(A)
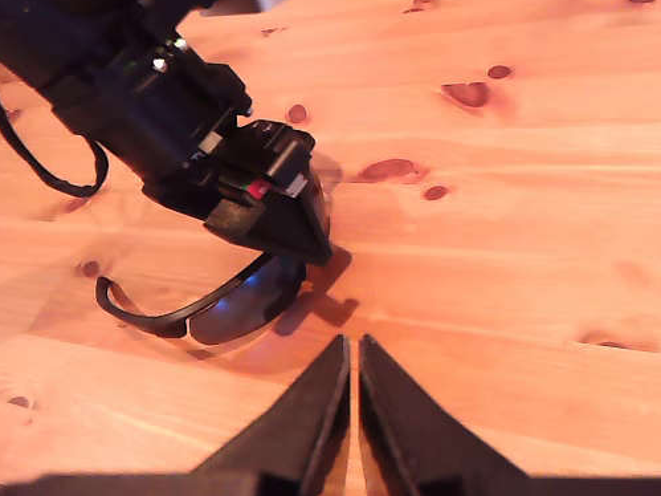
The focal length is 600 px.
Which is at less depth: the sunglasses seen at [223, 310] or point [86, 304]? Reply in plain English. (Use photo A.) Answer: The sunglasses seen at [223, 310], it seems.
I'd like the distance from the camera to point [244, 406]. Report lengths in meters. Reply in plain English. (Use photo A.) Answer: It's roughly 0.309 meters from the lens.
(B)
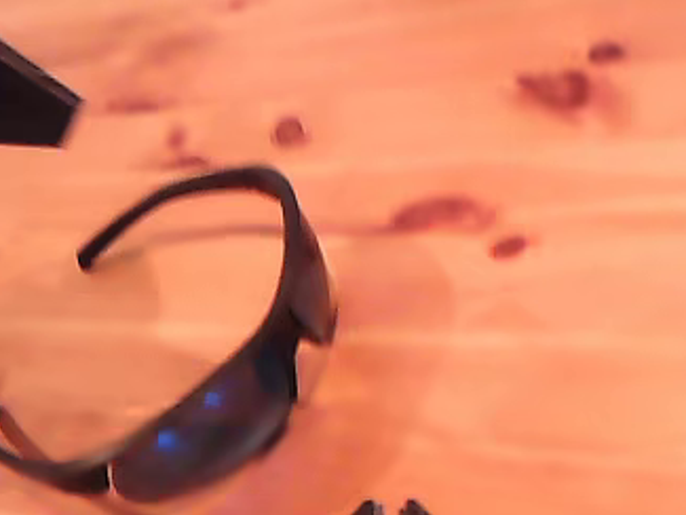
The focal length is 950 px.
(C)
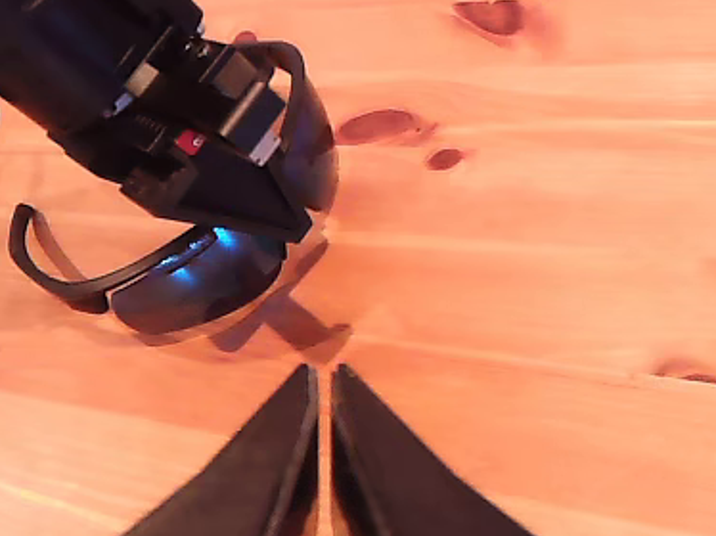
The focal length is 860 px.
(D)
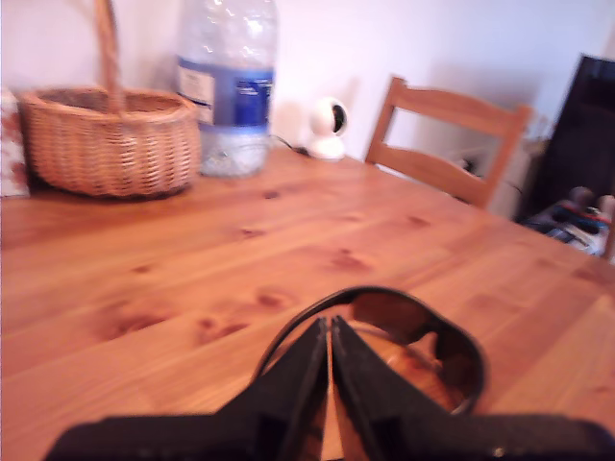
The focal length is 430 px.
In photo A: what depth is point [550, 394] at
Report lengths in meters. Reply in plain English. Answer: Somewhere near 0.257 meters.
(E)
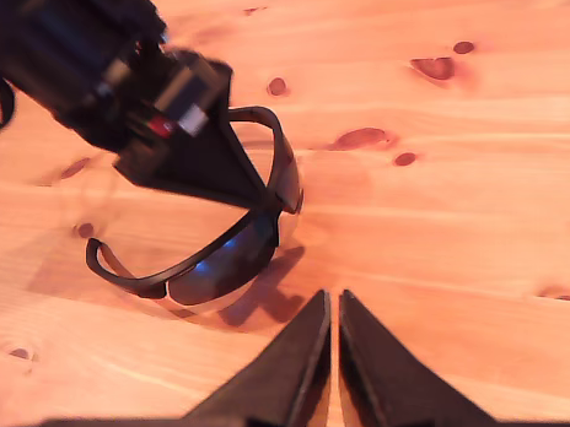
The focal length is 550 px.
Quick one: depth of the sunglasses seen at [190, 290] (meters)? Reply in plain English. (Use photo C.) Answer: 0.302 meters or so.
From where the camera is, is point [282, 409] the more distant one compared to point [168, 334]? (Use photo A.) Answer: no
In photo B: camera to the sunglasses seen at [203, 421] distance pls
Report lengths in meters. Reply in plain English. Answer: 0.309 meters.
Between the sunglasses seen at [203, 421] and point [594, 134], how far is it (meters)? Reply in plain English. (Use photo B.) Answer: Around 0.189 meters, point to point.
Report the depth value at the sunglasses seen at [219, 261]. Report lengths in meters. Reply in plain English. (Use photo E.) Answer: Its depth is about 0.304 meters.
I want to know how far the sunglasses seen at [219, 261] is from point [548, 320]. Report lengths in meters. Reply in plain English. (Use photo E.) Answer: Best guess: 0.167 meters.
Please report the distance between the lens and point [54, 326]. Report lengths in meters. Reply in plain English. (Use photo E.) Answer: I'd estimate 0.382 meters.
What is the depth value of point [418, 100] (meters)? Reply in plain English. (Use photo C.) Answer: About 0.378 meters.
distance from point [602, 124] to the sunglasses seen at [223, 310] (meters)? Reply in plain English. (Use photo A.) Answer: About 0.233 meters apart.
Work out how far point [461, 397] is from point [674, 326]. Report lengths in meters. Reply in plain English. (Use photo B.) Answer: Best guess: 0.073 meters.
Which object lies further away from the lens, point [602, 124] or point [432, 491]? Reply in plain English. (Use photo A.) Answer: My answer is point [602, 124].
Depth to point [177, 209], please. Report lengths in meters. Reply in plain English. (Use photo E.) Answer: 0.406 meters, roughly.
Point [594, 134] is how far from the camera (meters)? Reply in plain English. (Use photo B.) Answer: Depth: 0.377 meters.
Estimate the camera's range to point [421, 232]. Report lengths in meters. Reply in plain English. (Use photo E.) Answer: Somewhere near 0.309 meters.
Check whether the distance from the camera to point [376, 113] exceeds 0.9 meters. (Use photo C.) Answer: no
